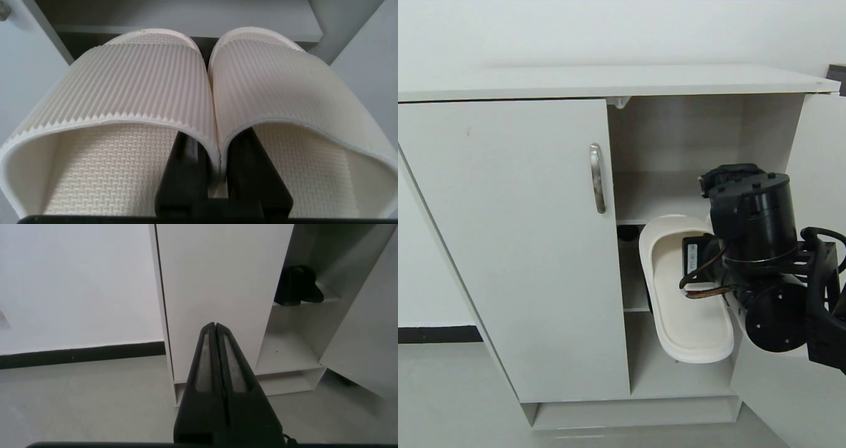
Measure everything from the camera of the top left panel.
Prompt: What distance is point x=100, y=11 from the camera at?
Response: 32.0 cm

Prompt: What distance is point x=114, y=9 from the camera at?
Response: 32.2 cm

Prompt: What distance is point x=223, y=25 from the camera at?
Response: 32.2 cm

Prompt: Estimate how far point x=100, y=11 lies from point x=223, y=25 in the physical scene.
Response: 19.5 cm

